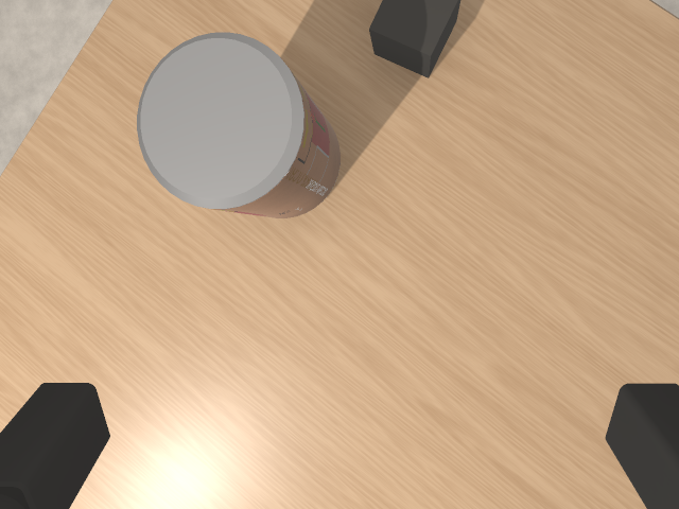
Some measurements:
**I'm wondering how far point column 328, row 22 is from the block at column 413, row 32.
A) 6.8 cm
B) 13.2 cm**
A) 6.8 cm

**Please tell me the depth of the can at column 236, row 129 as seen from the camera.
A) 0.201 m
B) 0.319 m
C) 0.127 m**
A) 0.201 m

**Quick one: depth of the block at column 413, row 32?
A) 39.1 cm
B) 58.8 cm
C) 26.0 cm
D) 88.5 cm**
C) 26.0 cm

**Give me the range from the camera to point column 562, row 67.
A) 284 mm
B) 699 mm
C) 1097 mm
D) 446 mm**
A) 284 mm

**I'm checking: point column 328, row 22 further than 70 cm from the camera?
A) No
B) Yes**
A) No

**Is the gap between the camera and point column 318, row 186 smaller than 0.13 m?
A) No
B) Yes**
A) No

